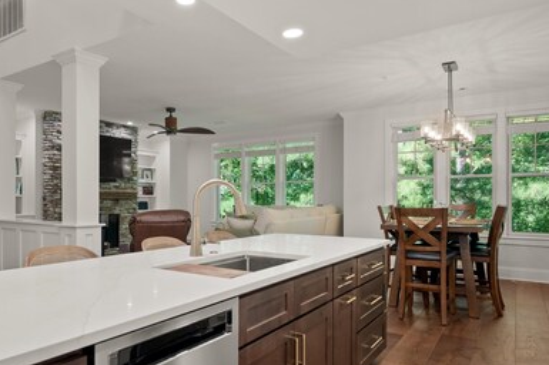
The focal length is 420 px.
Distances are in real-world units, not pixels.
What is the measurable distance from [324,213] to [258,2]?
13.7 feet

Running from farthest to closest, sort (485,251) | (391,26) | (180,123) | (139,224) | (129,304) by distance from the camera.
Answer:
1. (180,123)
2. (139,224)
3. (485,251)
4. (391,26)
5. (129,304)

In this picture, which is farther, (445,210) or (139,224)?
(139,224)

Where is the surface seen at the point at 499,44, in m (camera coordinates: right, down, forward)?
(2.08, -1.28, 4.41)

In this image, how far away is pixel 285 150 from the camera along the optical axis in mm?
8840

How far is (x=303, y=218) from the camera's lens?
598cm

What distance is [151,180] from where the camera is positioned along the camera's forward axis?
10.1 meters

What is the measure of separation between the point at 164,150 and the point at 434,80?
660cm

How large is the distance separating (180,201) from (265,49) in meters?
6.40

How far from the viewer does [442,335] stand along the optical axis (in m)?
3.53

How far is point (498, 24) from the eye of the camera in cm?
393

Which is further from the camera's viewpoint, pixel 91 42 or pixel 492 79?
pixel 492 79

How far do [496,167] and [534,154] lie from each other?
44 cm

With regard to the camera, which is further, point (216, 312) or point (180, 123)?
point (180, 123)

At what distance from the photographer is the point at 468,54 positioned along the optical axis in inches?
184

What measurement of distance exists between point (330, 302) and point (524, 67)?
4355 mm

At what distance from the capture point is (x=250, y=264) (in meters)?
2.22

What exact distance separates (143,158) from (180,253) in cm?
821

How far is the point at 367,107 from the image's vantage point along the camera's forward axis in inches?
276

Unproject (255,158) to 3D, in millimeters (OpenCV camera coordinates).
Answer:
(-445, -489, 9226)

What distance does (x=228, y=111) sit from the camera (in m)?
7.14

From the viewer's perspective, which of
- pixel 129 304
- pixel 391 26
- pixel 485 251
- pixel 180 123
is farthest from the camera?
pixel 180 123

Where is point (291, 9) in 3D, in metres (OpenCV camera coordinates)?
(0.10, -1.23, 3.16)
